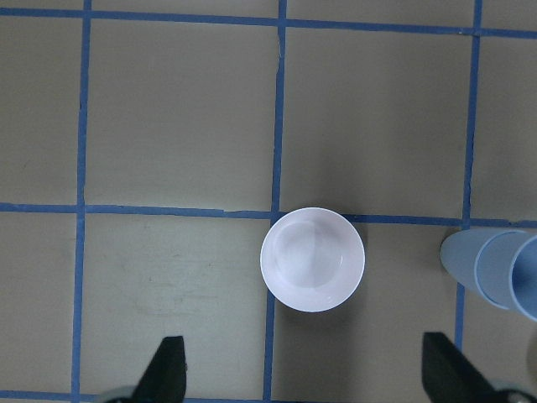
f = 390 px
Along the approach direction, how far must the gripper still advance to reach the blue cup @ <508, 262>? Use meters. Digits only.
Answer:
0.183
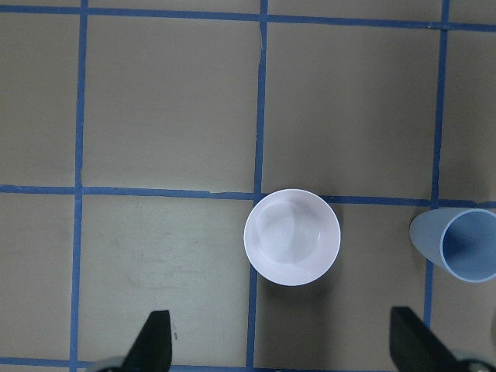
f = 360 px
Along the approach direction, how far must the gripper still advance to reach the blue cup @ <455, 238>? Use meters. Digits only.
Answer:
0.303
